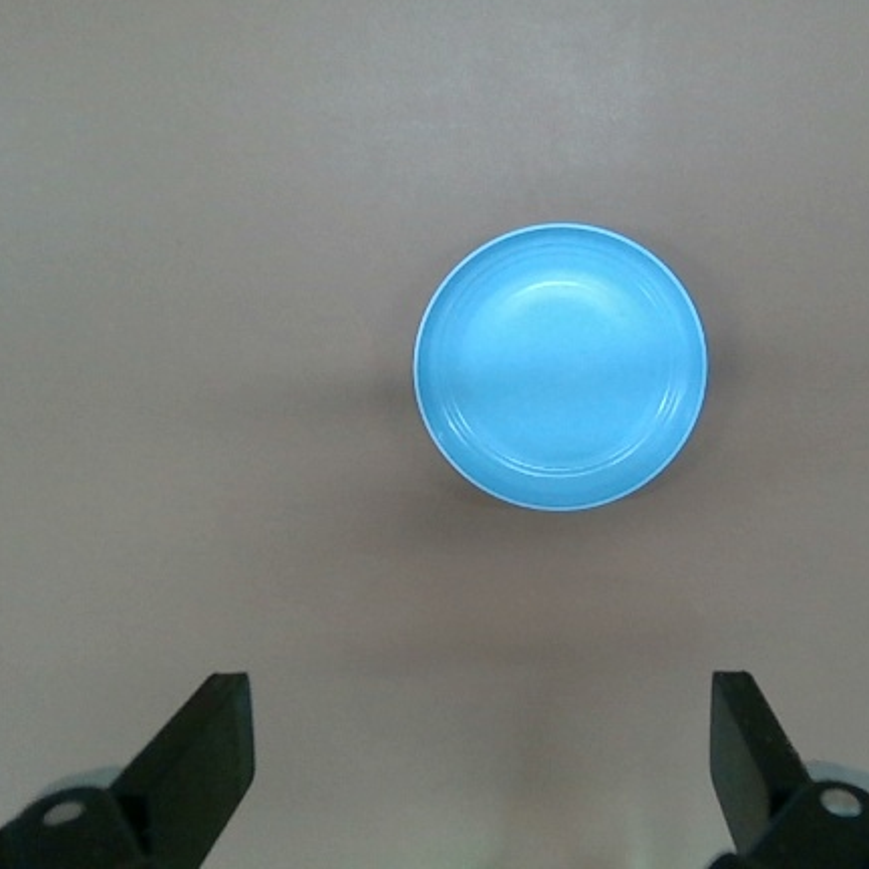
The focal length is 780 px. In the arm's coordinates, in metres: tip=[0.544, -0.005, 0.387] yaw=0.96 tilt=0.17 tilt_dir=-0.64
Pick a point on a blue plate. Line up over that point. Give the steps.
Blue plate: at (560, 344)
Spot straight below the gripper: (520, 340)
Gap right in the image ~ 0.027 m
Gap up in the image ~ -0.004 m
Image right, in the arm's axes = (cos(yaw), sin(yaw)) = (cos(0.96), sin(0.96)) = (0.574, 0.819)
Image up, in the arm's axes = (-sin(yaw), cos(yaw)) = (-0.819, 0.574)
Move = gap right * image right + gap up * image up = 0.027 * (0.574, 0.819) + (-0.004) * (-0.819, 0.574) = (0.019, 0.020) m
Goal = tip + move = (0.544, -0.005) + (0.019, 0.020) = (0.563, 0.015) m
Distance to move = sqrt(0.019**2 + 0.020**2) = 0.028 m
Lined up already (within 0.02 m)? 0.028 >= 0.02, so no
